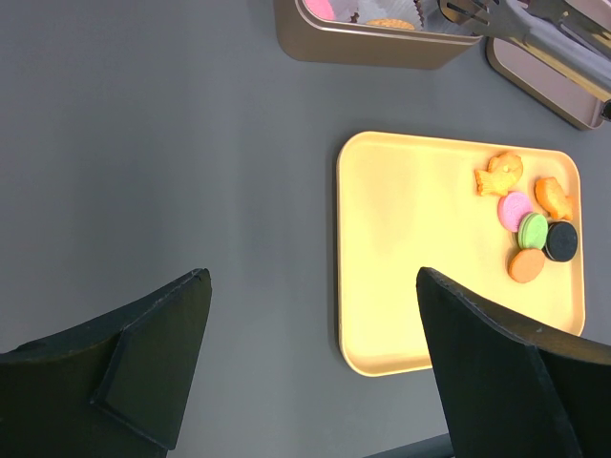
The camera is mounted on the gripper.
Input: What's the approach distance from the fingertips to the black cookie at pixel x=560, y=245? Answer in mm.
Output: The black cookie at pixel x=560, y=245: 174 mm.
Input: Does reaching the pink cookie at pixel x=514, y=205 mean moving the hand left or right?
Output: I'd say right.
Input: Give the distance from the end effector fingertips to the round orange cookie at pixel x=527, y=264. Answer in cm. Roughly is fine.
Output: My estimate: 34 cm.
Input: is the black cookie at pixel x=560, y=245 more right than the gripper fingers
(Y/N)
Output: Y
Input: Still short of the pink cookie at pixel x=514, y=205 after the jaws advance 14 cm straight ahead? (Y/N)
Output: Y
